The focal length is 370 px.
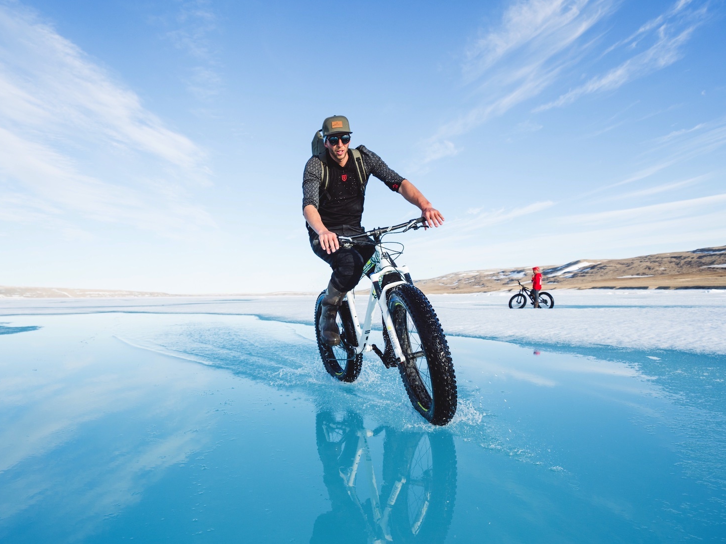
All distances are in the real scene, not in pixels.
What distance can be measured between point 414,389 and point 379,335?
883 mm

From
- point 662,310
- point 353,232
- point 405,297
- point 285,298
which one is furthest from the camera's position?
point 285,298

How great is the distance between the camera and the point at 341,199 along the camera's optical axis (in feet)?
14.0

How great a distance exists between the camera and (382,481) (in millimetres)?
2249

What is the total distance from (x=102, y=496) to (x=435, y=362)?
2.38m

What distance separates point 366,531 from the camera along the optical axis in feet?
5.81

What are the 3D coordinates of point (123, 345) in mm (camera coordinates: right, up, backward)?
(-4994, -1534, -7163)

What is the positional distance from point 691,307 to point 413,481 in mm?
17164

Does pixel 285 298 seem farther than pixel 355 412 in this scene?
Yes

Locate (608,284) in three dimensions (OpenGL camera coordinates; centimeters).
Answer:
(3550, -199, -5801)

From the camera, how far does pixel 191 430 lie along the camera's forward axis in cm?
293

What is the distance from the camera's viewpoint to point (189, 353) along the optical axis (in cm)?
634

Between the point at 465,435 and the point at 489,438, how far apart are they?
0.58 ft

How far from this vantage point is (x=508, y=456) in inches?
102

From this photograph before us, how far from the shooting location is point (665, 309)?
14.4m

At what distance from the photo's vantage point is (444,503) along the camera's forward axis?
203 centimetres

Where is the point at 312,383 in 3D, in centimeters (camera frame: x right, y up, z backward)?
(-66, -143, -462)

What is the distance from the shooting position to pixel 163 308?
72.3ft

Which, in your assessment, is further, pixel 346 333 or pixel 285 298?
pixel 285 298

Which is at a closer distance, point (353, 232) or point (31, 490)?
point (31, 490)

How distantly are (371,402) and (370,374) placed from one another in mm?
1368

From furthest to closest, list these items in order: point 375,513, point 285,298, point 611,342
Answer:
point 285,298 → point 611,342 → point 375,513

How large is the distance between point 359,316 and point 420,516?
10.2 feet
